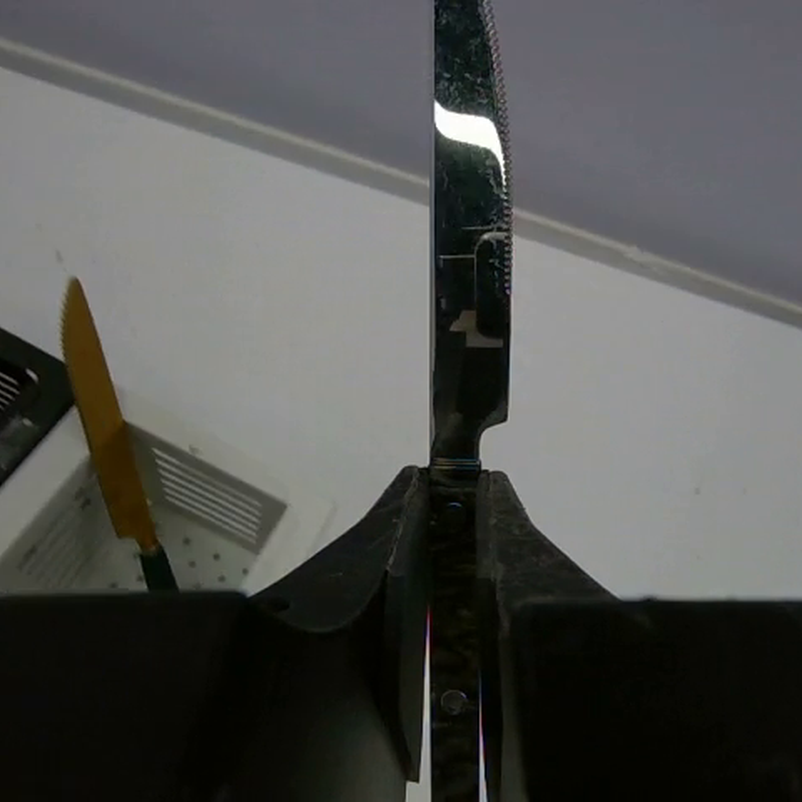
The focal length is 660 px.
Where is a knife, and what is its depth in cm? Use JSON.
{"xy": [81, 343], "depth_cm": 22.9}
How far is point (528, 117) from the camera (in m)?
0.489
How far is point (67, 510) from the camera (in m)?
0.243
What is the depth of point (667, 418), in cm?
51.5
